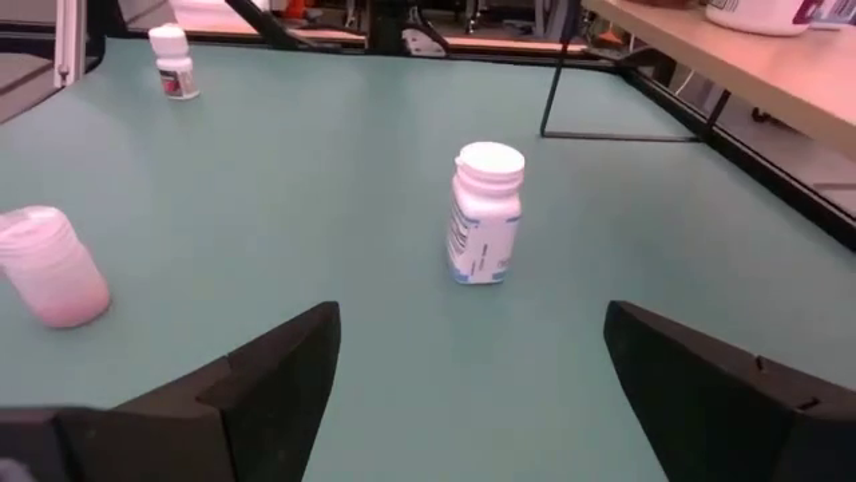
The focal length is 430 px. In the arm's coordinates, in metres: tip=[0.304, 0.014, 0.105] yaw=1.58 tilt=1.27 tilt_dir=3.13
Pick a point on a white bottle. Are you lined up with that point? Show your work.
White bottle: pixel (488, 174)
Where the gripper would land if it went straight down: below the picture
Offset right in the picture ≈ 0.024 m
Offset up in the picture ≈ 0.143 m
Picture right, in the arm's axes = (cos(yaw), sin(yaw)) = (cos(1.58), sin(1.58)) = (-0.009, 1.000)
Picture up, in the arm's axes = (-sin(yaw), cos(yaw)) = (-1.000, -0.009)
Move = offset right × picture right + offset up × picture up = 0.024 × (-0.009, 1.000) + 0.143 × (-1.000, -0.009) = (-0.143, 0.023) m
New position = tip + move = (0.304, 0.014) + (-0.143, 0.023) = (0.161, 0.037) m
Length of the move = √((-0.143)² + 0.023²) = 0.145 m
Lined up (within 0.02 m)? 0.145 ≥ 0.02, so no
